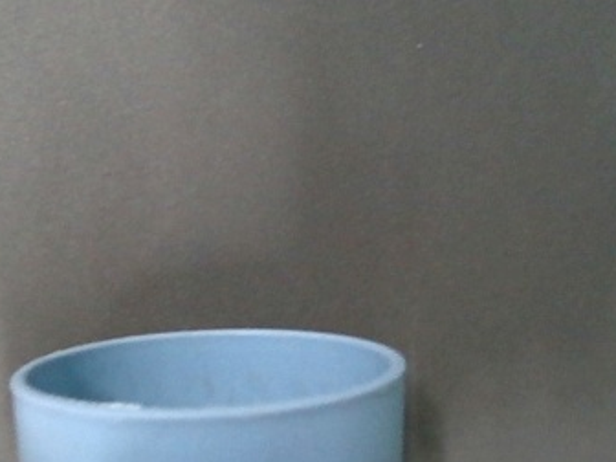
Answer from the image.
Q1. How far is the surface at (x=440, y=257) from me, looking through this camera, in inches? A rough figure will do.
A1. About 8 in.

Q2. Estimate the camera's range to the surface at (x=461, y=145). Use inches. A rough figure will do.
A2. About 8 in.

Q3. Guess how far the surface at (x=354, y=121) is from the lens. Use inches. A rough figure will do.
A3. About 8 in.

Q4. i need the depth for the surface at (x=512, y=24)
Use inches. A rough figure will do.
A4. About 8 in.

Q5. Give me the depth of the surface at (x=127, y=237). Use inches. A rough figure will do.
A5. About 7 in.

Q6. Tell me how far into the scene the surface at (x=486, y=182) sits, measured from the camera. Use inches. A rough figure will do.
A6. About 8 in.

